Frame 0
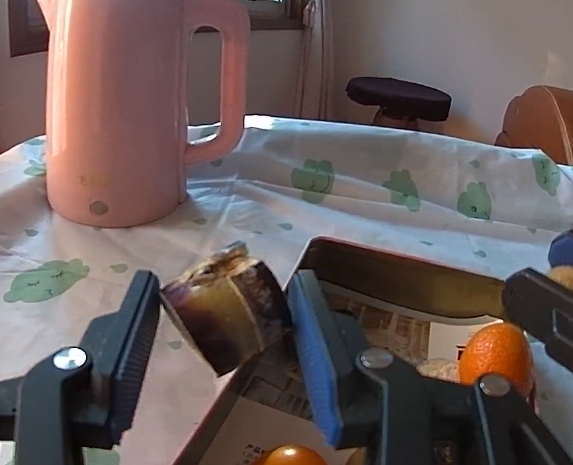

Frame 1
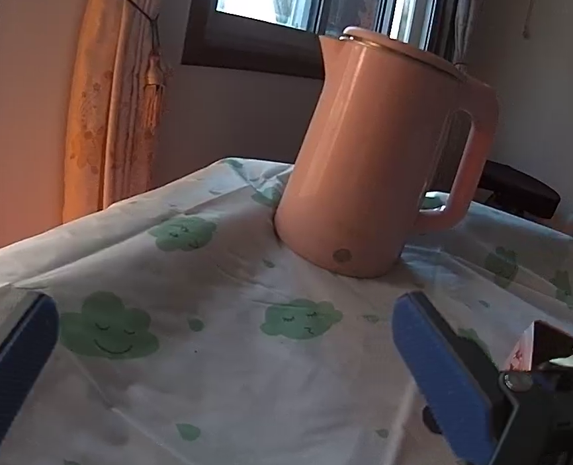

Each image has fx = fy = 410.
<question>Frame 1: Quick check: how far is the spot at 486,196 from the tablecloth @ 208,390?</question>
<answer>Best guess: 2316 mm.</answer>
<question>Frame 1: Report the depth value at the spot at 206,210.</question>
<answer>It's 359 mm away.</answer>
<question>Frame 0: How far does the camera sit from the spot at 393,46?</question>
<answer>About 2305 mm from the camera.</answer>
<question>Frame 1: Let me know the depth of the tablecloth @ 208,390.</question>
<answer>Maybe 221 mm.</answer>
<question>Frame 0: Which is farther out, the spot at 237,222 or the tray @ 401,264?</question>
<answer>I think the spot at 237,222.</answer>
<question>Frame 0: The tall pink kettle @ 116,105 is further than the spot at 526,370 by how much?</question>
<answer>It's 135 mm farther away.</answer>
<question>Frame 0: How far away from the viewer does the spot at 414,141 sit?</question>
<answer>Looks like 449 mm.</answer>
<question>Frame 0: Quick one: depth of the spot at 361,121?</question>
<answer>Roughly 2399 mm from the viewpoint.</answer>
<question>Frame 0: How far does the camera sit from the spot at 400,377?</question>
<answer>The camera is 79 mm from the spot at 400,377.</answer>
